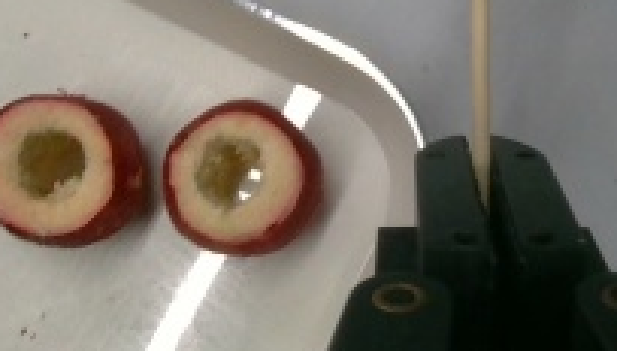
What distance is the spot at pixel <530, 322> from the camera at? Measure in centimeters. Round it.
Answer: 7 centimeters
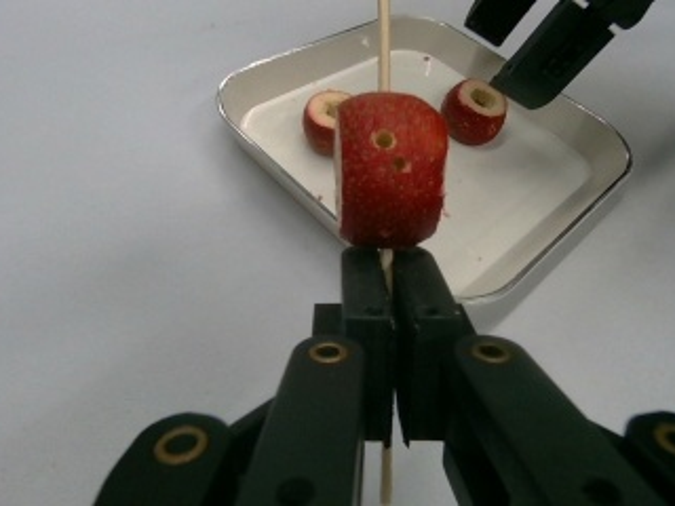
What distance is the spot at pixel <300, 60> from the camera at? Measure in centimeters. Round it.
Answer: 23 centimeters
